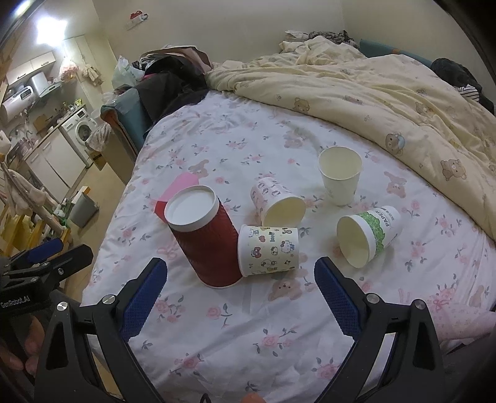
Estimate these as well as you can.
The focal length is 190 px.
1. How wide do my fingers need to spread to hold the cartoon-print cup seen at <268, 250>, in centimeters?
about 7.2 cm
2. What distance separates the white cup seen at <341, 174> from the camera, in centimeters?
about 27.4 cm
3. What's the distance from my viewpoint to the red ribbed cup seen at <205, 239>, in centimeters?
about 19.1 cm
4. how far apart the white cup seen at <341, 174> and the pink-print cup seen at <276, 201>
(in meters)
about 0.128 m
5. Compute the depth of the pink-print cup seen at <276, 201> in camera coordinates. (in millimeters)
about 246 mm
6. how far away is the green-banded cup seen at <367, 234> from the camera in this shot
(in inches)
about 7.1 in
